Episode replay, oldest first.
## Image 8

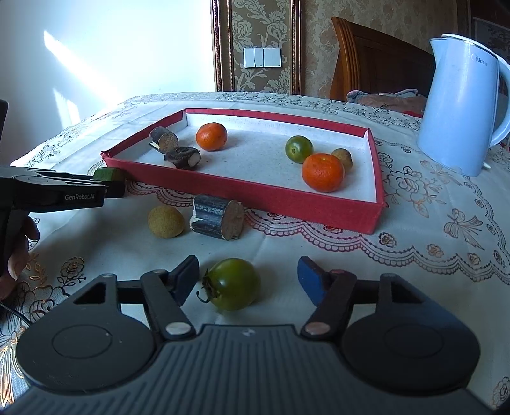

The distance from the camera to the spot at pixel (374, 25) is 99.2 cm.
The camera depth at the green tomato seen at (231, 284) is 12.9 cm.
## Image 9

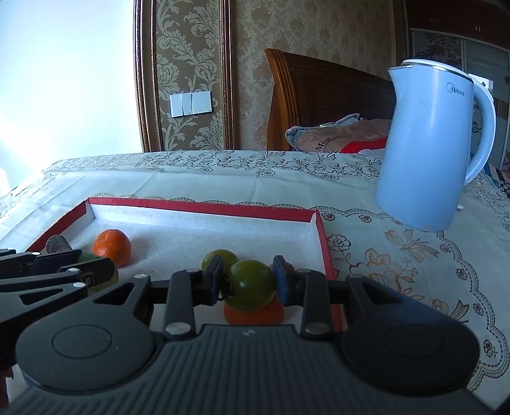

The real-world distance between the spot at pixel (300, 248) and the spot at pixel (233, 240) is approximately 7.3 cm.
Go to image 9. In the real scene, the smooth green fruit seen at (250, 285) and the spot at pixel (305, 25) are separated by 149.4 cm, point to point.
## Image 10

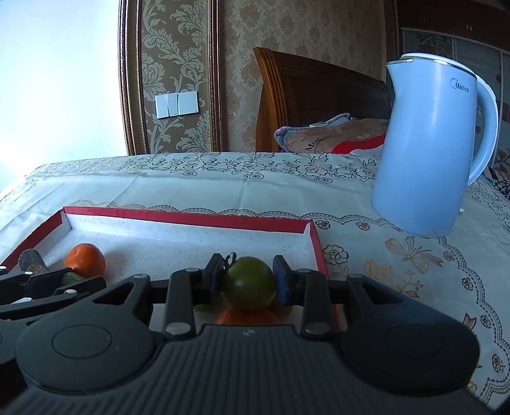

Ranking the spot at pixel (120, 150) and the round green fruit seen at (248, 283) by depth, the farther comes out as the spot at pixel (120, 150).
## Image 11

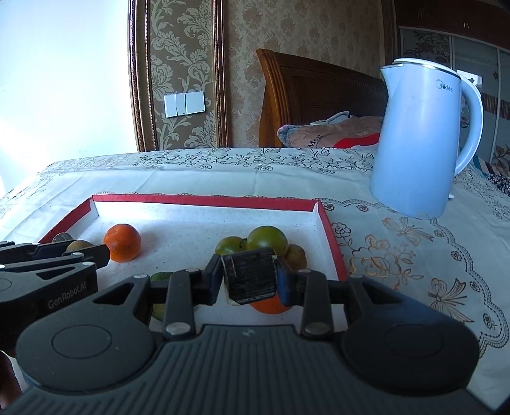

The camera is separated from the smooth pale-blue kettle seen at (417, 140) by 26.4 cm.
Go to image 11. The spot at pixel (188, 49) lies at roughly 78.5 cm from the camera.
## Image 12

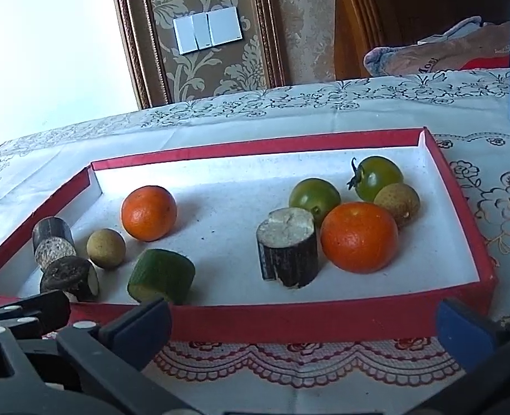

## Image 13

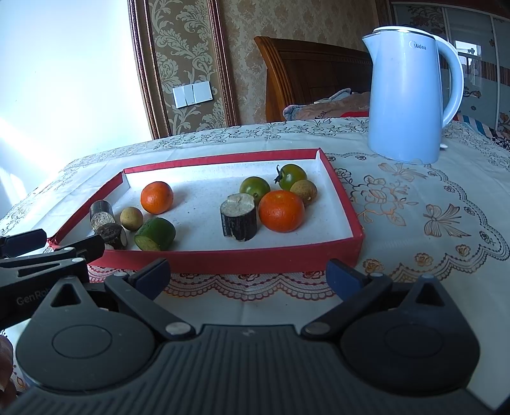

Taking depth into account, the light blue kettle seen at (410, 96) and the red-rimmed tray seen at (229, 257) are 36.2 cm apart.
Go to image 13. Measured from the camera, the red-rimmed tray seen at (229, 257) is 17.2 cm away.
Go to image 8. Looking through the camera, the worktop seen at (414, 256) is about 16.3 cm away.
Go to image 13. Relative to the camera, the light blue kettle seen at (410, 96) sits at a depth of 28.5 cm.
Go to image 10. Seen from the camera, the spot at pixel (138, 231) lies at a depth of 24.9 cm.
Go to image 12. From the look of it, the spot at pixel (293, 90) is 62.1 cm from the camera.
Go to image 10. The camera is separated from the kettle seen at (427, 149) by 22.2 cm.
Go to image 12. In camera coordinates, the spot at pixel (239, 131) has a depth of 48.4 cm.
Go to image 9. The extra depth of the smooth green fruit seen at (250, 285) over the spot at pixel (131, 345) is 7.0 cm.
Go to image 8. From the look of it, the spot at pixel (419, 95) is 114.8 cm from the camera.
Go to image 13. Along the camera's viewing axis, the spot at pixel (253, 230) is 22.2 cm out.
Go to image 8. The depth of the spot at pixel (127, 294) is 8.1 cm.
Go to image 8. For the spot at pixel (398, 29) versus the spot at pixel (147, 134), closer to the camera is the spot at pixel (147, 134).
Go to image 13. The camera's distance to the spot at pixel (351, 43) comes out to 157.3 cm.
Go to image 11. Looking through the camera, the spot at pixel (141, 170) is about 46.2 cm away.
